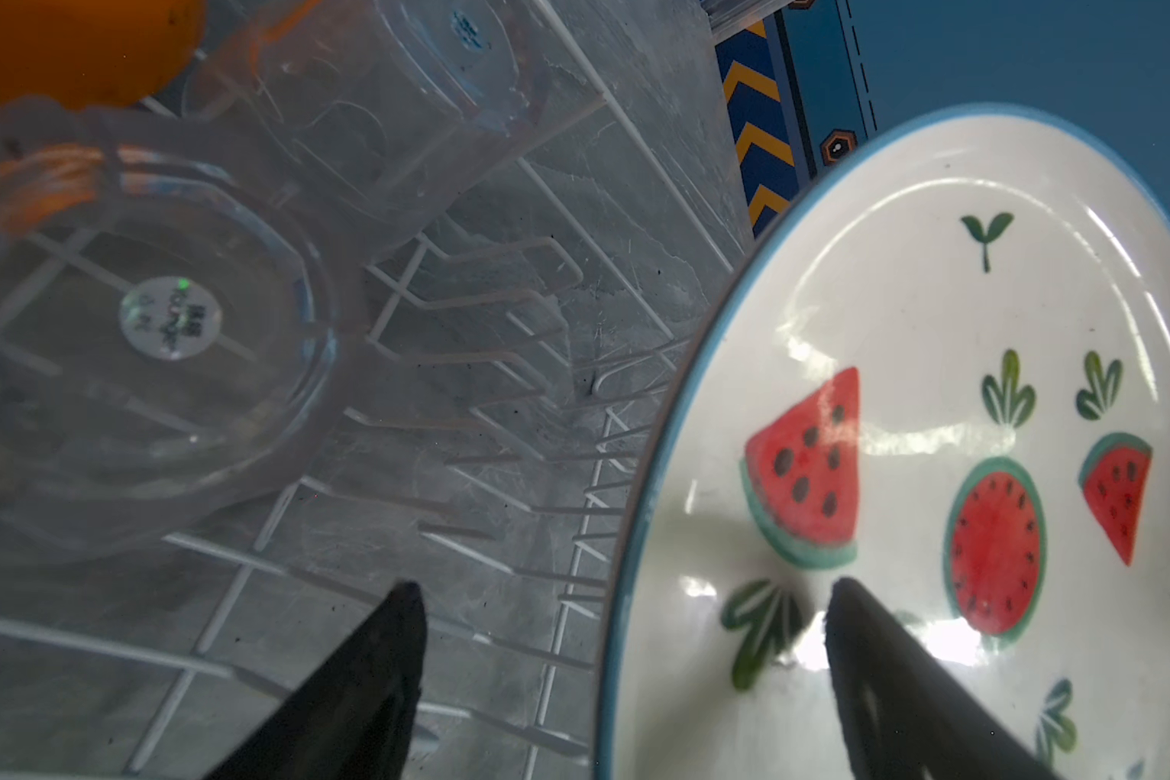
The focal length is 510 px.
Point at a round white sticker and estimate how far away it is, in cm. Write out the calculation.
Location: (170, 316)
Opposite edges: (171, 276), (171, 360)
Apparent size = 360 - 276 = 84 px
Actual size ≈ 1.4 cm
Depth = focal length * actual size / apparent size = 510 * 1.4 / 84 = 8.5 cm
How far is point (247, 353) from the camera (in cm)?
9.6
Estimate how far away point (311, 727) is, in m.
0.062
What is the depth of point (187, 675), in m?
0.159
